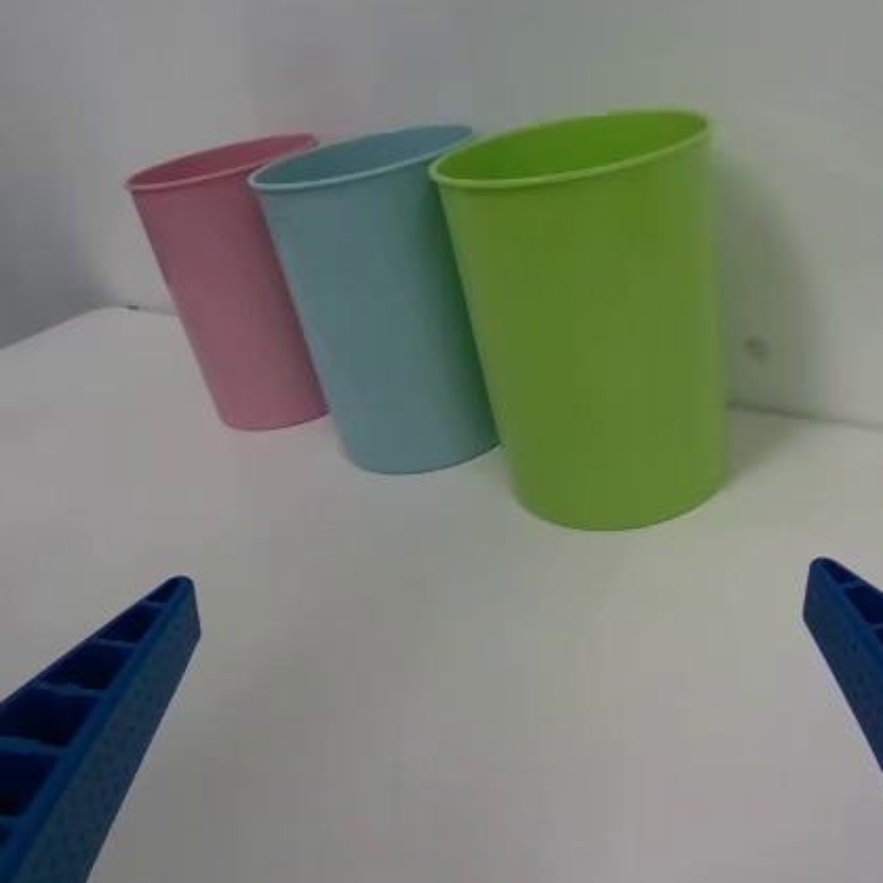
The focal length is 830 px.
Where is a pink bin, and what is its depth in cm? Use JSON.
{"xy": [209, 237], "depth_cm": 63.9}
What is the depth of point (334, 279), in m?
0.546
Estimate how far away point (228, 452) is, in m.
0.696
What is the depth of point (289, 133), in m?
0.758
